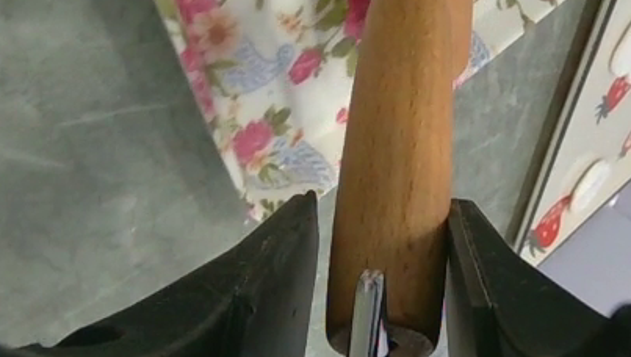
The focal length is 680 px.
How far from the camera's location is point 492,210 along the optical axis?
45.8 centimetres

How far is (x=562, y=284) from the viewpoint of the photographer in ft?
2.33

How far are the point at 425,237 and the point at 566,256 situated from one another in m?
0.67

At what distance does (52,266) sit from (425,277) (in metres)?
0.13

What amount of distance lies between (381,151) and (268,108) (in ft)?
0.33

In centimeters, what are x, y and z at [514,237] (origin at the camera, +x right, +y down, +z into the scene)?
(16.0, 4.7, 53.3)

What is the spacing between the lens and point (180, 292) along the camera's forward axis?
95mm

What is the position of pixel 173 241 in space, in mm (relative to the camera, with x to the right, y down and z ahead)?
(-47, 21, 243)

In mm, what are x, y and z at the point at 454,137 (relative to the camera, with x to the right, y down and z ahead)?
(73, -22, 348)

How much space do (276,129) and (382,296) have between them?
0.436 ft

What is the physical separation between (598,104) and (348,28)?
310mm

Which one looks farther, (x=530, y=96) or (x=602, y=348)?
(x=530, y=96)

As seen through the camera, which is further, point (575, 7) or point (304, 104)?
point (575, 7)

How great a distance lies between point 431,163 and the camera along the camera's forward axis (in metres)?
0.14

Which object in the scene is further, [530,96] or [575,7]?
[530,96]

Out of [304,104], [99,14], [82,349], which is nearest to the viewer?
[82,349]

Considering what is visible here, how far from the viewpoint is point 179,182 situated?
22.7 centimetres

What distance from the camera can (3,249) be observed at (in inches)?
7.72

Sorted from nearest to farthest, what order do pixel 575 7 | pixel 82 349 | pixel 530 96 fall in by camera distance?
1. pixel 82 349
2. pixel 575 7
3. pixel 530 96

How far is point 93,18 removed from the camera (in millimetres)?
169

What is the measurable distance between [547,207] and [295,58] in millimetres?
373

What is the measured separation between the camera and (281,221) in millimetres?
127

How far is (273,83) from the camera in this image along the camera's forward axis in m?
0.22
